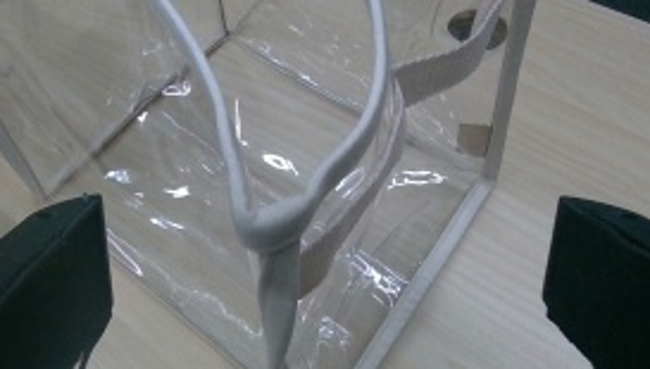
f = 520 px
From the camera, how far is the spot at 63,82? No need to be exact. Approximately 0.40 m.
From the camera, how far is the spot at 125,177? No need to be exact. Approximately 0.35 m.
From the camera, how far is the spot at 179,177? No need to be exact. Approximately 0.36 m.
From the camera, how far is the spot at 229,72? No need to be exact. Approximately 0.41 m.
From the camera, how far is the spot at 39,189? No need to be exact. Approximately 0.34 m.
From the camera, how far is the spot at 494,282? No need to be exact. Approximately 0.32 m.
